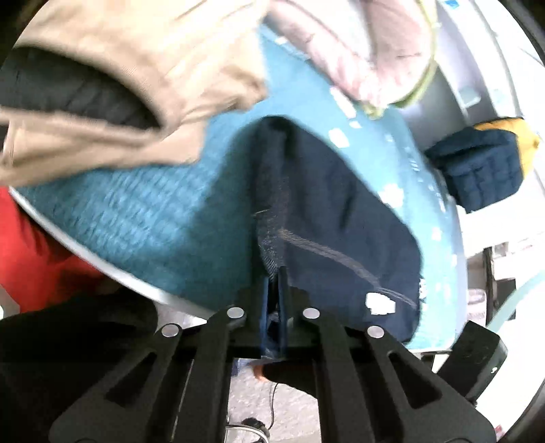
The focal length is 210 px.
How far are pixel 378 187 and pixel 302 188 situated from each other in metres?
0.28

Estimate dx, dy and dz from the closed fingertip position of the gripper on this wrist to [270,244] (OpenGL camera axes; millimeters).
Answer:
(-1, 17, -28)

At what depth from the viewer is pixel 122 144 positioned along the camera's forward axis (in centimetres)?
10.2

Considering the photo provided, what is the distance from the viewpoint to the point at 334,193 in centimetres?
25.1

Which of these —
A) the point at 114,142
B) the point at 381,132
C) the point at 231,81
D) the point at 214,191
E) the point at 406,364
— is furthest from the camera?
the point at 381,132

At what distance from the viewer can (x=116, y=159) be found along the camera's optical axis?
113mm

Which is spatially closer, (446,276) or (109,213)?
(109,213)

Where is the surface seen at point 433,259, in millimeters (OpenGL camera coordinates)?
(590, -141, -591)

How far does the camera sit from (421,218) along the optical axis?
1.931 ft

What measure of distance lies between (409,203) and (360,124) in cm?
28.0

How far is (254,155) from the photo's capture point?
8.71 inches

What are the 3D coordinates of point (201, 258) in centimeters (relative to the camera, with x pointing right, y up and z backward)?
(-6.0, -3.1, -16.8)

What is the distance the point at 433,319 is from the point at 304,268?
2.152 ft

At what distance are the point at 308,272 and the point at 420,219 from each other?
59.2cm

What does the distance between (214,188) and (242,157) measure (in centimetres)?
5.3

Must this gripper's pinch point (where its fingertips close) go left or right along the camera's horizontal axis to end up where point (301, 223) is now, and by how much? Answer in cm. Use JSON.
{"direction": "right", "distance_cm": 3.0}

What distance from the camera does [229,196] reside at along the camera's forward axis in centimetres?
19.9

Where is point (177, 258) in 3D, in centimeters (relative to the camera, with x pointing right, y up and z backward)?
(-7.7, -3.1, -15.6)

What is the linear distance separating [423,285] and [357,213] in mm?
417

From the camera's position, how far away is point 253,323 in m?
0.07

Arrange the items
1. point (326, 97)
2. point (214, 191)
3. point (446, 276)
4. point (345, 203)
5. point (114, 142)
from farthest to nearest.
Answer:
1. point (446, 276)
2. point (326, 97)
3. point (345, 203)
4. point (214, 191)
5. point (114, 142)

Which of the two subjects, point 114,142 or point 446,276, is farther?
point 446,276

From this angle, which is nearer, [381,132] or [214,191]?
[214,191]

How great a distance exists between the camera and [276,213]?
184mm

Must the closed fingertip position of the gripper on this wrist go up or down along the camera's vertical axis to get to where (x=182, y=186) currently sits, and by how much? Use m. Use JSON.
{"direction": "up", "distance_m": 0.065}

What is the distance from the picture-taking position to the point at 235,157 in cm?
21.6

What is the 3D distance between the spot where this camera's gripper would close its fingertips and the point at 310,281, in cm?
7.7
